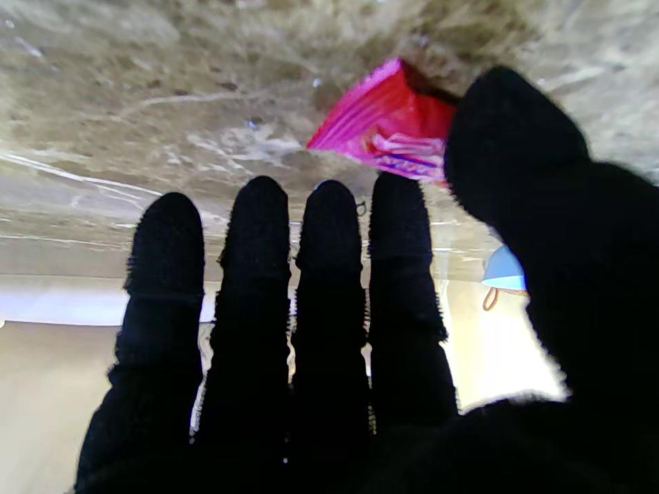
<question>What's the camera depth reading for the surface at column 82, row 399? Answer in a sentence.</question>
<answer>The z-distance from the camera to the surface at column 82, row 399 is 0.37 m.</answer>
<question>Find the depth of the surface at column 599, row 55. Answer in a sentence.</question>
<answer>The distance between the lens and the surface at column 599, row 55 is 0.08 m.</answer>
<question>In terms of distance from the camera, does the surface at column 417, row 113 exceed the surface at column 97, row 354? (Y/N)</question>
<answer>N.</answer>
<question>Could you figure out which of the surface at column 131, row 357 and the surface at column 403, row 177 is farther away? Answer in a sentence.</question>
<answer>Of the surface at column 131, row 357 and the surface at column 403, row 177, the one sitting further away is the surface at column 403, row 177.</answer>
